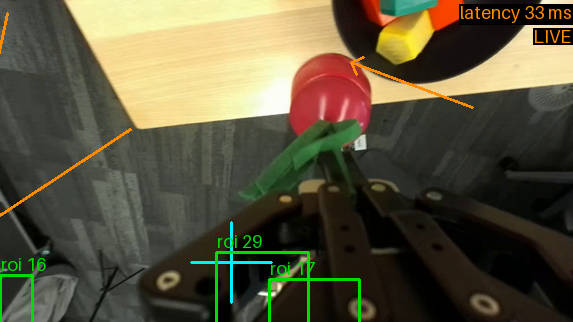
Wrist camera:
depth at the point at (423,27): 30.2 centimeters
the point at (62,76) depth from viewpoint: 143.6 centimeters
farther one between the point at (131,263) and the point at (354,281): The point at (131,263)
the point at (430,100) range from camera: 138.5 centimeters
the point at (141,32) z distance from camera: 37.1 centimeters
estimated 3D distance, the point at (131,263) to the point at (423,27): 267.9 centimeters
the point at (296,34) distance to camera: 36.1 centimeters
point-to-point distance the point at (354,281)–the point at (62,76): 173.6 centimeters
